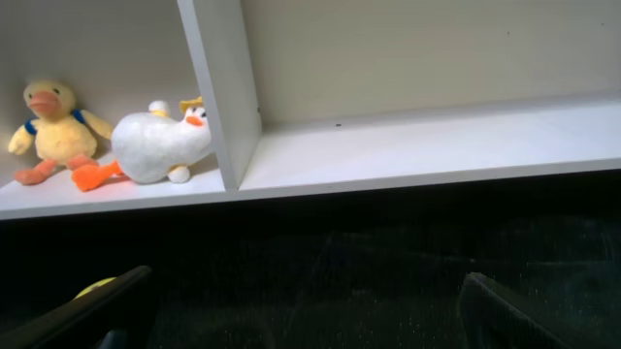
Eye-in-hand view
Which direction, right or left, do you sweep the plush duck at (160, 144) to get it closer to the gripper, as the camera sees it?
right
If someone pokes the right side of the plush duck at (160, 144) from the camera's perspective, does it slide farther or closer with respect to the yellow duck at (65, 143)?
closer
Suppose a hand presses on the camera-view right side of the yellow duck at (65, 143) and shoves it sideways; will the yellow duck at (65, 143) go toward the gripper or away from the gripper?
away from the gripper
